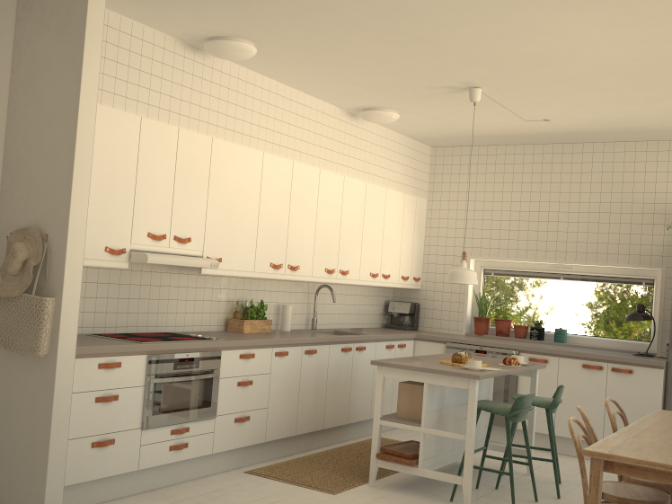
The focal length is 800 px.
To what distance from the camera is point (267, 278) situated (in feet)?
22.0

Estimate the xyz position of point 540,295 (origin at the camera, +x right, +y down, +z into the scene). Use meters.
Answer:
(2.04, 0.43, 8.05)

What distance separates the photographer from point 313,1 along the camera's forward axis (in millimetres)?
4324

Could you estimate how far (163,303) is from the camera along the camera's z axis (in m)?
5.66

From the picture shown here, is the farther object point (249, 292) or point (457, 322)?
point (457, 322)

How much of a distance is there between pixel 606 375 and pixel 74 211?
4818 mm

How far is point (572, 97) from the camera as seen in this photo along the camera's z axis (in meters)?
6.03

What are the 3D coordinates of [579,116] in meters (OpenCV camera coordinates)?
(2.01, -1.12, 6.64)

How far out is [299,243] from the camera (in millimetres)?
6516

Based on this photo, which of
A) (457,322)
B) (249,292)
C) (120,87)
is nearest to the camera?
(120,87)

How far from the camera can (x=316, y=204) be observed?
6.71 m

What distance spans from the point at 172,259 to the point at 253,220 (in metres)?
1.08

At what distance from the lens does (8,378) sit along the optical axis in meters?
4.33

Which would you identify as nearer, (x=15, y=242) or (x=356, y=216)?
(x=15, y=242)

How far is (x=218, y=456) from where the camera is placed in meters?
5.49

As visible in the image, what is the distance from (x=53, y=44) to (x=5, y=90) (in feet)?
1.41

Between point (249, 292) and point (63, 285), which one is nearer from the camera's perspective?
point (63, 285)

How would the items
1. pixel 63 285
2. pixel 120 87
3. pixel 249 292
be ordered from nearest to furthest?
pixel 63 285 → pixel 120 87 → pixel 249 292

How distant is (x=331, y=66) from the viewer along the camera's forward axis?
561 centimetres

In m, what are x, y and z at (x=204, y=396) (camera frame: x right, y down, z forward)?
(-0.87, 0.95, 5.22)

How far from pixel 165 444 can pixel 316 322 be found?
8.22ft

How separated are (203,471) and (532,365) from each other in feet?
8.51

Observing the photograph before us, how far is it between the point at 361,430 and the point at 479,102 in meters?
3.06
